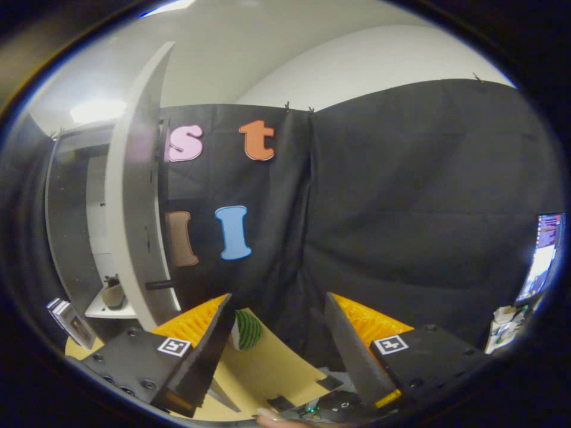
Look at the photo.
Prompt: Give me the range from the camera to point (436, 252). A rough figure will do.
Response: Point (436, 252) is at a depth of 22 inches.

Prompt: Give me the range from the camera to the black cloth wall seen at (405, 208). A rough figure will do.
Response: The black cloth wall seen at (405, 208) is at a depth of 26 inches.

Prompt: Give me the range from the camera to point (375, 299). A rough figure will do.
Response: Point (375, 299) is at a depth of 30 inches.

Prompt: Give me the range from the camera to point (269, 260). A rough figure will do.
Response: Point (269, 260) is at a depth of 40 inches.

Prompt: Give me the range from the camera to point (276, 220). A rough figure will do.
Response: Point (276, 220) is at a depth of 39 inches.

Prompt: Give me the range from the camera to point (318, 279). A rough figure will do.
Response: Point (318, 279) is at a depth of 40 inches.

